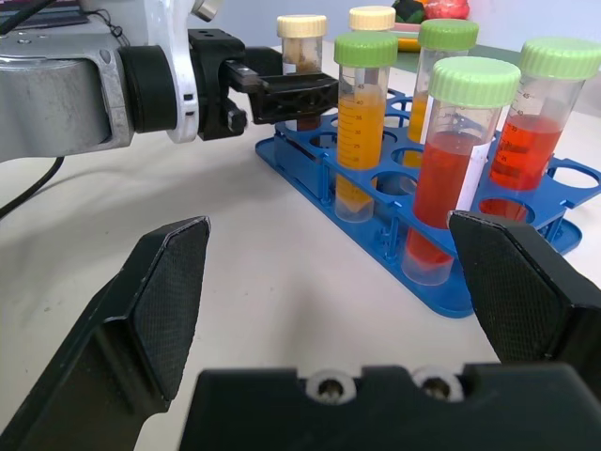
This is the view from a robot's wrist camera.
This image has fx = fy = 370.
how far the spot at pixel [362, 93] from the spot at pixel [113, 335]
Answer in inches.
~7.3 in

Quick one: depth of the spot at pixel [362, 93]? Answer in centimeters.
~20.7 cm

